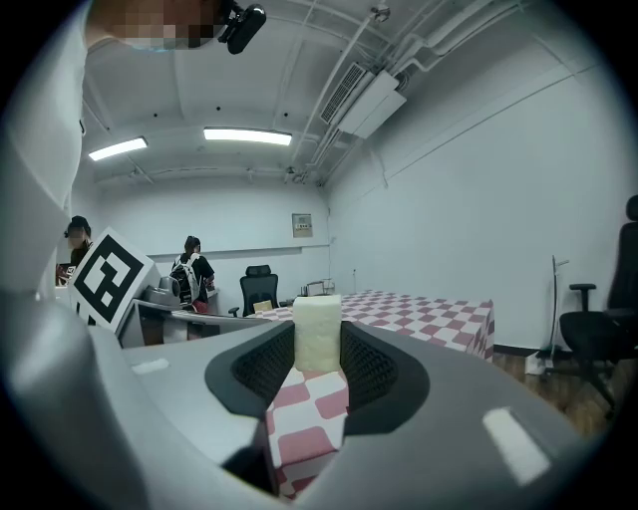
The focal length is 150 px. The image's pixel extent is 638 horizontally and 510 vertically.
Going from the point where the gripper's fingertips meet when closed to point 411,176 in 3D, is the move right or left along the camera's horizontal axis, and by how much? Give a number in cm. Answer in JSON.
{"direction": "right", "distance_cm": 115.4}

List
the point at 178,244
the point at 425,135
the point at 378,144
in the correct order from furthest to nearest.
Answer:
the point at 178,244 > the point at 378,144 > the point at 425,135

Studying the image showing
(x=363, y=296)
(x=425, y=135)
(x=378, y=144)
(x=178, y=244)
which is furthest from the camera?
(x=178, y=244)

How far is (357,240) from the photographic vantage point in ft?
8.82

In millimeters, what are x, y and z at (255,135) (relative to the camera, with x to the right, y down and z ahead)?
(-857, -1549, 1656)

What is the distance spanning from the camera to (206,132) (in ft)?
4.49

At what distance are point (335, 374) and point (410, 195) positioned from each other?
78.73 inches

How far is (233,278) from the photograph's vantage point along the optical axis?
2763mm

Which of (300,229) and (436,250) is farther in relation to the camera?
(300,229)

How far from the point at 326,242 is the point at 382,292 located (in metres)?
2.42

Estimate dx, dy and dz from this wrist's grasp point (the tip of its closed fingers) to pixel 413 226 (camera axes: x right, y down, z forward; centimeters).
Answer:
(116.2, -34.9, 156.4)

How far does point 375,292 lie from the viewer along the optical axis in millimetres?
1249

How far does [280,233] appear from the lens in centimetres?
315.2

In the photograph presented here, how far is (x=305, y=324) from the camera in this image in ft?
0.34

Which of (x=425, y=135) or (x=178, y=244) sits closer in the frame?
(x=425, y=135)

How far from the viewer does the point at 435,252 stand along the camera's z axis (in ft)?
4.69

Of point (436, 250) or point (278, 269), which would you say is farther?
point (278, 269)

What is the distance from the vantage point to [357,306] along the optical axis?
0.94m

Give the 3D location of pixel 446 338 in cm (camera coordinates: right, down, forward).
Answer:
(43.2, 29.9, 38.0)

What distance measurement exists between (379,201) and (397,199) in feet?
1.11

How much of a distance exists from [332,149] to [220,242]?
2.91 meters

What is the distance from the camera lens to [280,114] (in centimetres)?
185.7

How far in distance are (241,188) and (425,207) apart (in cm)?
332.9

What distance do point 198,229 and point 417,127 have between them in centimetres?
396.8

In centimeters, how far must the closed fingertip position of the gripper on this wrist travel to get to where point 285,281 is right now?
316.4

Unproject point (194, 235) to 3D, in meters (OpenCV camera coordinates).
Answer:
(-2.462, -0.299, 2.485)

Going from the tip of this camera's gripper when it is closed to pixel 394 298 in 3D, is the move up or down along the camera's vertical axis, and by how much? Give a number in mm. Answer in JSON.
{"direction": "down", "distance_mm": 284}
